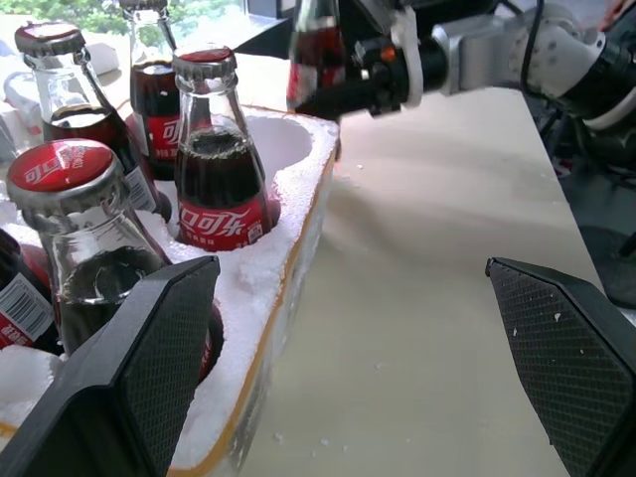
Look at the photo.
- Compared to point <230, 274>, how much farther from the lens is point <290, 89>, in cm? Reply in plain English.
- Approximately 16.4 cm.
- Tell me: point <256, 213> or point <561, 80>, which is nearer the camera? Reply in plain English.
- point <256, 213>
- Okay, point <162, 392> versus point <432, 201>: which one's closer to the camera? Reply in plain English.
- Point <162, 392>.
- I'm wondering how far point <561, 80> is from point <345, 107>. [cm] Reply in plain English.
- I get 17.9 cm.
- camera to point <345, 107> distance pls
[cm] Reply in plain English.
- About 32.5 cm from the camera.
